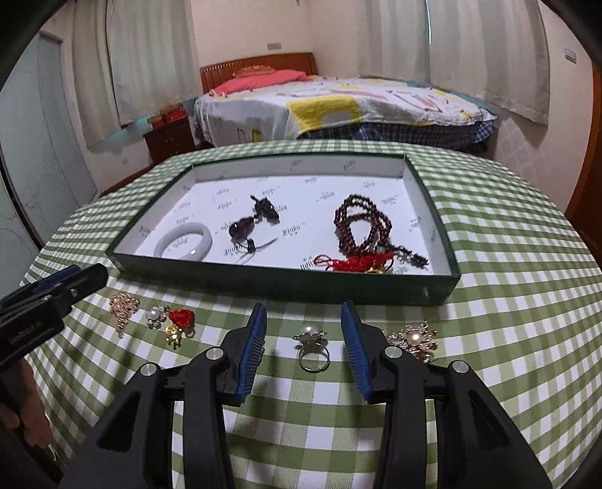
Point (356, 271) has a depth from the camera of 17 centimetres.
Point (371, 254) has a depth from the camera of 18 centimetres.
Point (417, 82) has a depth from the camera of 125 centimetres.
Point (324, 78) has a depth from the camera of 201 centimetres.
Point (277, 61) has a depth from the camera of 196 centimetres.
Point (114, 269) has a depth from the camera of 21 centimetres.
